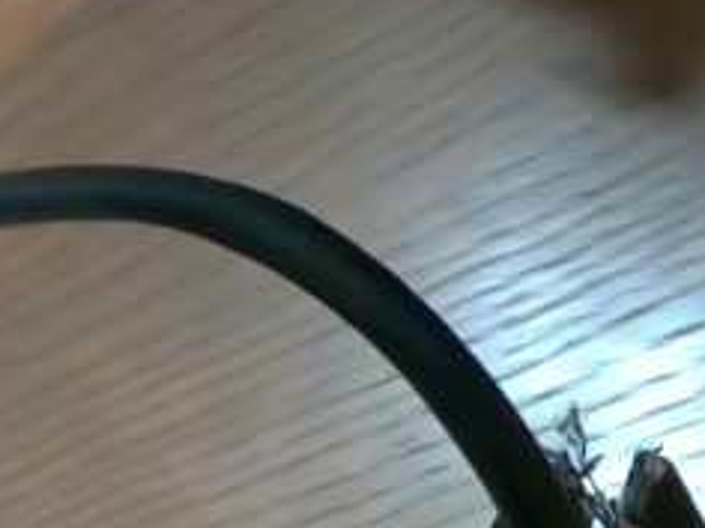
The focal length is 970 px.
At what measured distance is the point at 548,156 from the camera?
14.0 cm

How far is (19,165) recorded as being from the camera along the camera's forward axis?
0.167m

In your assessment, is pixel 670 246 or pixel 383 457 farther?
pixel 383 457

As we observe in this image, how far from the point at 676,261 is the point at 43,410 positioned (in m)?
0.113

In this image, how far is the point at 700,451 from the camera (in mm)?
151

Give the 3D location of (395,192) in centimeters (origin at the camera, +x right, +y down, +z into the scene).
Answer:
(0.7, -1.1, 14.9)

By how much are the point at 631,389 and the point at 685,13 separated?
0.197ft

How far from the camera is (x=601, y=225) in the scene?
141 mm

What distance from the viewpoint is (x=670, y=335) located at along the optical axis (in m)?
0.145

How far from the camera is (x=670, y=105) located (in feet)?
0.429

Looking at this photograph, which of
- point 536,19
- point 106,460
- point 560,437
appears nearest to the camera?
point 536,19

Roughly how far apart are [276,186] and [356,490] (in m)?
0.056

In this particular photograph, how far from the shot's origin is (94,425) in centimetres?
18.5

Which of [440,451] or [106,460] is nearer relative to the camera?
[440,451]

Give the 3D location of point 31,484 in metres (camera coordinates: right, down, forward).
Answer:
(-0.056, 0.039, 0.195)

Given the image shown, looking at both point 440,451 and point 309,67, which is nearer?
point 309,67

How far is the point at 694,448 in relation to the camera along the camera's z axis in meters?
0.151

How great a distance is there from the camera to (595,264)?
0.144 metres

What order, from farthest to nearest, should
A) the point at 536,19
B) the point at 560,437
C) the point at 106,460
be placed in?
1. the point at 106,460
2. the point at 560,437
3. the point at 536,19

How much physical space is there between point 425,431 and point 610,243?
0.153ft

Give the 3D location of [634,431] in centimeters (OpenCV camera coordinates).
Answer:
(4.6, 2.7, 15.3)

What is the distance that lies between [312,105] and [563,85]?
0.038m

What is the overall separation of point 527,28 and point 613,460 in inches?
2.85
